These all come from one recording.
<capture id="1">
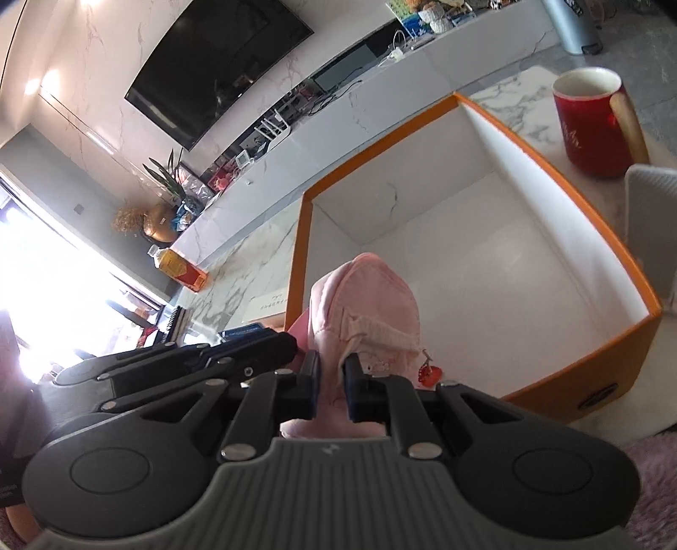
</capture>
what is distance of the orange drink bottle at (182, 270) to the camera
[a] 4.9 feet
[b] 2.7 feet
b
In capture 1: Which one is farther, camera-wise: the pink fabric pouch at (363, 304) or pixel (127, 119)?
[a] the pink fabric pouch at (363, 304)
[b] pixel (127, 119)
b
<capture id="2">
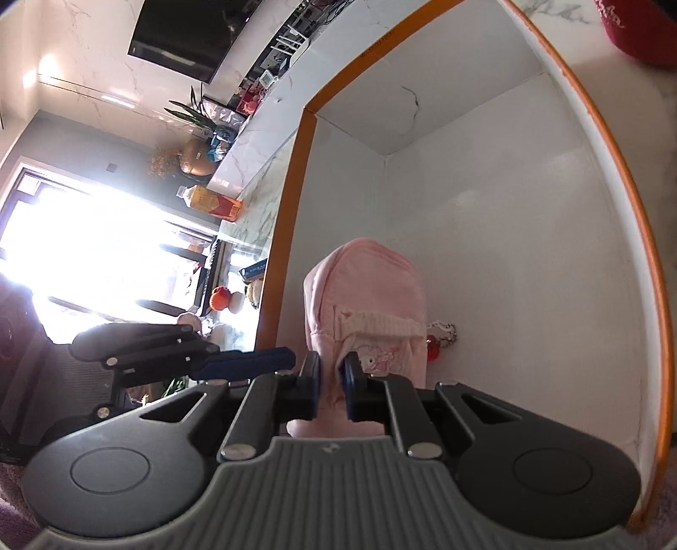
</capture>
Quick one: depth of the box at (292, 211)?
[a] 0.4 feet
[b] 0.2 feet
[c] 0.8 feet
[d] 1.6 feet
c
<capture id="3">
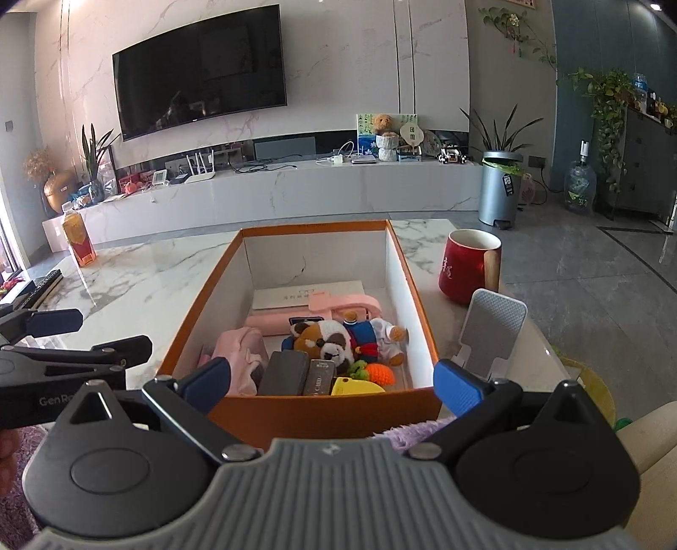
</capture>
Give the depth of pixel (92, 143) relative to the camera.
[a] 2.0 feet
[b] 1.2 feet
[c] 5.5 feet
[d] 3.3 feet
c
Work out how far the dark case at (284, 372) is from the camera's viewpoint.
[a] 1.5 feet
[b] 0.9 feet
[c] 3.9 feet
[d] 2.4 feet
b
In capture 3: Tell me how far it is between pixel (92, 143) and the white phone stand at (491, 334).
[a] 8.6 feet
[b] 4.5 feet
a
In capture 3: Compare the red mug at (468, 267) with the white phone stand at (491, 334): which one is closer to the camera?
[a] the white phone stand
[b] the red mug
a
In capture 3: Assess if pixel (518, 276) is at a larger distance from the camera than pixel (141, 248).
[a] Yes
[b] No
a
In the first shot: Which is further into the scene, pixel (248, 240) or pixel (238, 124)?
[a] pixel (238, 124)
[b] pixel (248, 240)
a
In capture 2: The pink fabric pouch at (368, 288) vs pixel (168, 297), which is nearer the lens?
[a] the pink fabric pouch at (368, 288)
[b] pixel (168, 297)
a
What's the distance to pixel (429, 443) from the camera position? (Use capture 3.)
0.2 feet
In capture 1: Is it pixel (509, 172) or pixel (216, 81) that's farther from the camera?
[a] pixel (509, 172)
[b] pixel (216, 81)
b
